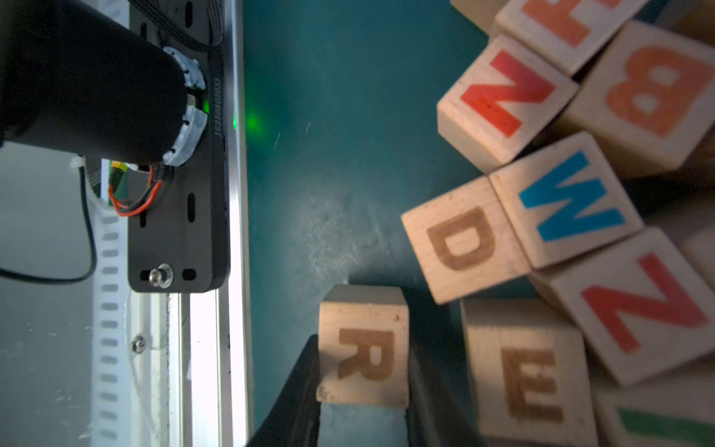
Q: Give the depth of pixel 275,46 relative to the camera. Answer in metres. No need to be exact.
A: 0.14
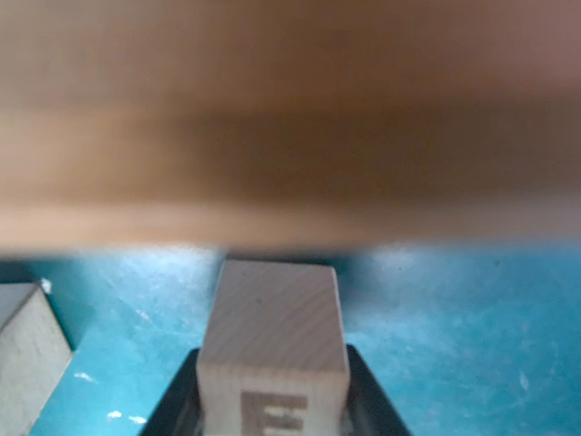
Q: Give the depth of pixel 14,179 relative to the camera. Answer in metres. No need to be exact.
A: 0.08
